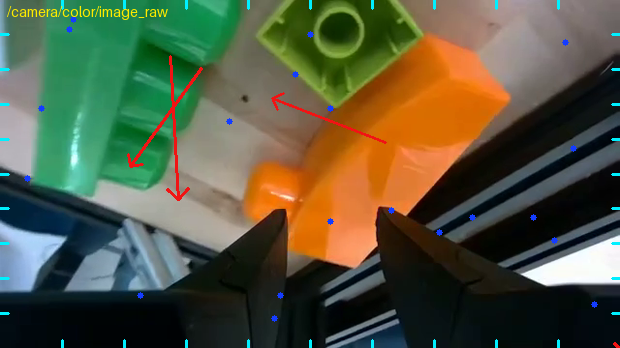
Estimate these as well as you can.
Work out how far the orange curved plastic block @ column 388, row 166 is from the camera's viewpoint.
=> 4.2 inches.
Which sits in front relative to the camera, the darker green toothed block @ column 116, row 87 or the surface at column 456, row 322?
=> The surface at column 456, row 322.
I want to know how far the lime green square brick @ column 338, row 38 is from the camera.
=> 3.5 inches.
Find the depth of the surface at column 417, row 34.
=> 3.1 inches.
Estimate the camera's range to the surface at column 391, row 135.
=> 3.8 inches.
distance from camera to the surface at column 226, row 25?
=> 3.3 inches.
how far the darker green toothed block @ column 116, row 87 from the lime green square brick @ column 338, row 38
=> 2.6 inches.
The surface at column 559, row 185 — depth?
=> 4.9 inches.
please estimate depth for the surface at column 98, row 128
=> 3.9 inches.
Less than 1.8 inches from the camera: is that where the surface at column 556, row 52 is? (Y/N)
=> N.
